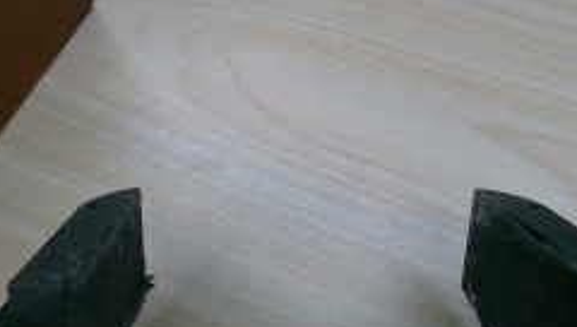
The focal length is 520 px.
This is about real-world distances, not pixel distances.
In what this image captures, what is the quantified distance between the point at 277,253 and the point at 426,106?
0.056m

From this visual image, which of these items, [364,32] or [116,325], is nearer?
[116,325]

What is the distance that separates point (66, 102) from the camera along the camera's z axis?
0.442ft

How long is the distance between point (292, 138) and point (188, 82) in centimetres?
3.2

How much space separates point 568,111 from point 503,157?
2.3cm

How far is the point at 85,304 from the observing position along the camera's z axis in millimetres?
66

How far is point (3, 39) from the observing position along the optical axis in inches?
4.74

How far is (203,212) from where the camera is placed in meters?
0.121

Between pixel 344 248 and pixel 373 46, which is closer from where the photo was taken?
pixel 344 248

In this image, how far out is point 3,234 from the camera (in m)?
0.116

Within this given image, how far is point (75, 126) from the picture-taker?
5.17 inches

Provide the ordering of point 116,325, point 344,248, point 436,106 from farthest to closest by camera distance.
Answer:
point 436,106, point 344,248, point 116,325

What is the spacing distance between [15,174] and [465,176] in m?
0.109

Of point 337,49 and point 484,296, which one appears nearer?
point 484,296

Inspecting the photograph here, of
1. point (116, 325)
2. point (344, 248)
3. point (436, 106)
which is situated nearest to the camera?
point (116, 325)

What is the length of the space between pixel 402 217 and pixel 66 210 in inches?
3.09

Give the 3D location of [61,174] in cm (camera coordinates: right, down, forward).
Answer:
(-5.5, 0.3, 12.4)

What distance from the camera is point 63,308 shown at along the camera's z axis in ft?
0.198

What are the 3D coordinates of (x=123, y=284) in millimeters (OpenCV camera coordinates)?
(-26, 19, 80)

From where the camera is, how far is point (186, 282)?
112 millimetres

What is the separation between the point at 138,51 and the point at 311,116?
0.052 m

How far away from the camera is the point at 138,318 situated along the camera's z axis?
10.8 centimetres

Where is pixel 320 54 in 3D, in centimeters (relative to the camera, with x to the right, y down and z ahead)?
(0.9, -3.0, 14.6)
